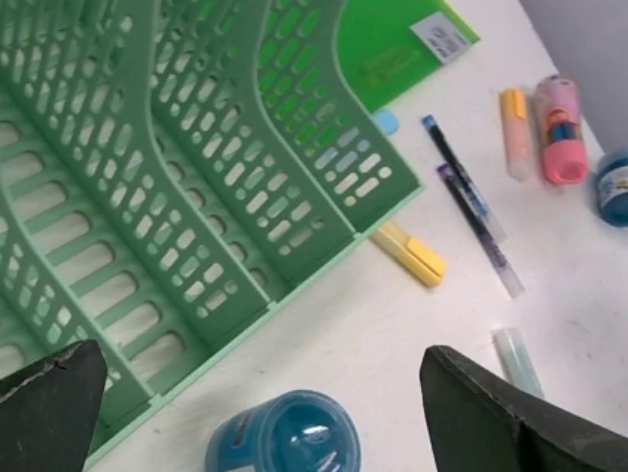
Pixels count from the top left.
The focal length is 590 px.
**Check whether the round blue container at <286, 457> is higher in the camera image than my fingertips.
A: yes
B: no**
B

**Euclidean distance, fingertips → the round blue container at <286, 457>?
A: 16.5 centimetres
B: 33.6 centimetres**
A

